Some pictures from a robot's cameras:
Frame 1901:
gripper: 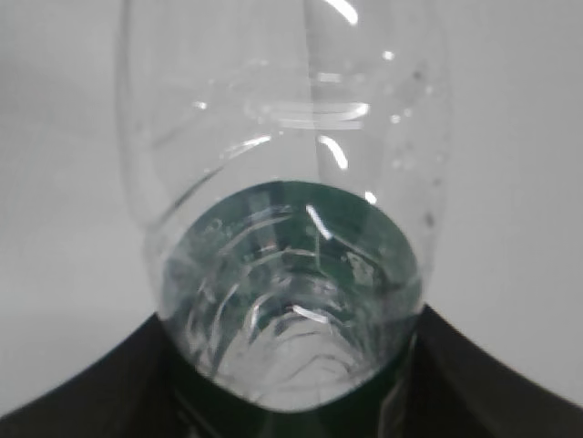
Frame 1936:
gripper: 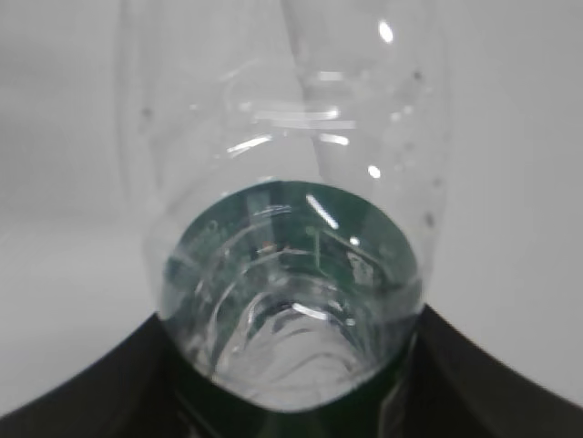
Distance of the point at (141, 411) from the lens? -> about 0.069m
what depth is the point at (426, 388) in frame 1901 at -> about 0.083m
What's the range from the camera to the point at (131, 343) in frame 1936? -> about 0.086m
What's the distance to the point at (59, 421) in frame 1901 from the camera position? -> about 0.062m
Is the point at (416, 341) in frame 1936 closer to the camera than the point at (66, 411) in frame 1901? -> no
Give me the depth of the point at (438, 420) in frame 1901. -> about 0.077m
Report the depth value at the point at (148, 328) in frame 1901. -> about 0.091m
